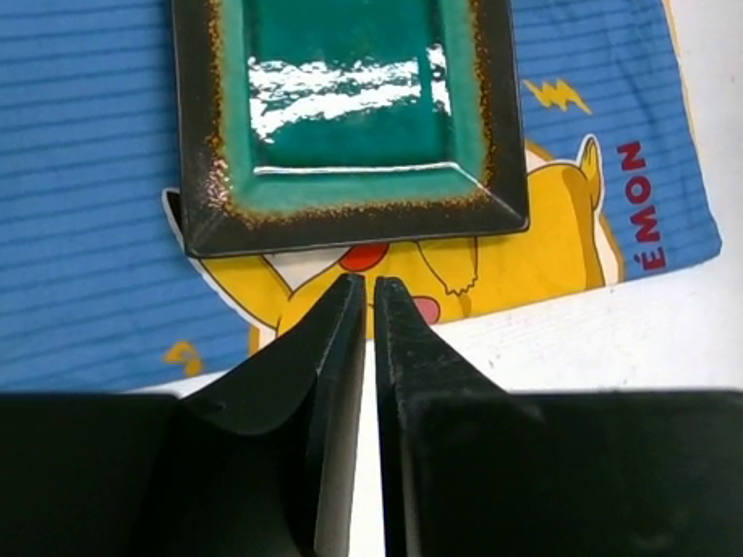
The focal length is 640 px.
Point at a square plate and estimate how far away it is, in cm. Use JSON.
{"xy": [348, 102], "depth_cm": 37.4}
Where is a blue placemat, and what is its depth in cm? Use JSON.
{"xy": [36, 31], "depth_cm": 32.4}
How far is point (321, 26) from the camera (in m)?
0.37
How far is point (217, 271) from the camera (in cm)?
34.6
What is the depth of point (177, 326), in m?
0.33
